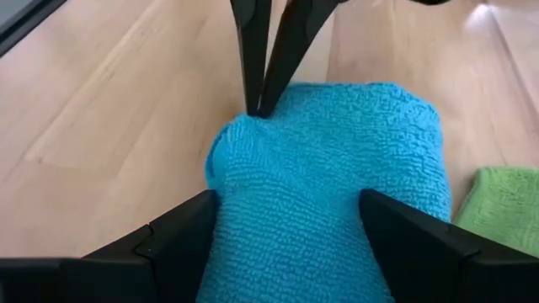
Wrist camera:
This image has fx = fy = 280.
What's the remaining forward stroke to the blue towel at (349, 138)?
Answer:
1.8 centimeters
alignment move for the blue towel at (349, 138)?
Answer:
right 2.5 centimeters, then up 2.0 centimeters
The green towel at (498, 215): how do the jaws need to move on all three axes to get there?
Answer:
right 8.9 centimeters, then down 1.0 centimeters, then forward 0.4 centimeters
